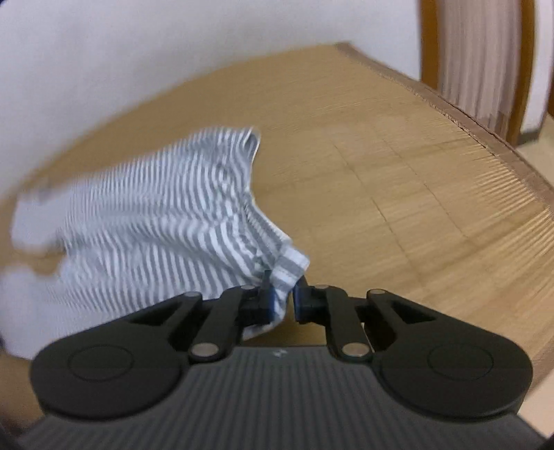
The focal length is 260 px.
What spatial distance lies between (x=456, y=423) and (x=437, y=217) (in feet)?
0.642

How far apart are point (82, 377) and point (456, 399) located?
86 mm

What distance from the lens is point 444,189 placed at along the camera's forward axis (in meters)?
0.210

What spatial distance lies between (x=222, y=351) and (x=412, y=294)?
0.143m

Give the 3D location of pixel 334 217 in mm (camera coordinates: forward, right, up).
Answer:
(213, 44, 18)

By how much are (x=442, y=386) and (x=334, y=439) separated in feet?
0.093

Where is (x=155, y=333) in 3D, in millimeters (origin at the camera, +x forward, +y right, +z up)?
(64, -36, -27)

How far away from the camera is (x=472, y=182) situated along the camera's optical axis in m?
0.208

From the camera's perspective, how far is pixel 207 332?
69 millimetres

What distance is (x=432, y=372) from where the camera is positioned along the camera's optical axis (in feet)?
0.156

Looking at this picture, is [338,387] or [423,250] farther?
[423,250]

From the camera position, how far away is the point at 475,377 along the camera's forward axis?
0.042 m

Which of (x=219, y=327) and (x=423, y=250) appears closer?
(x=219, y=327)

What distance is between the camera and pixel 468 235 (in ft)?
0.573

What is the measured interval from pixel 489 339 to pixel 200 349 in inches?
3.26

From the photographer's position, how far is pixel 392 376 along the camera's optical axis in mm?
49

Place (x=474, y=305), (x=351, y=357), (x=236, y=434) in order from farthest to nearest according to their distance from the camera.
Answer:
(x=474, y=305) → (x=351, y=357) → (x=236, y=434)

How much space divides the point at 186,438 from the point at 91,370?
0.032 m

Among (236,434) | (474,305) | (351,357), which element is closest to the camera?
(236,434)

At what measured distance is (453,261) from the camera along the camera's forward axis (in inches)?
6.48

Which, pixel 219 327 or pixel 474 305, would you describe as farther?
pixel 474 305

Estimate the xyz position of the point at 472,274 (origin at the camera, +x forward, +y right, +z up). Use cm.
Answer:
(15.4, 14.3, -2.7)

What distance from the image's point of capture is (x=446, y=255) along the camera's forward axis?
16.9 cm
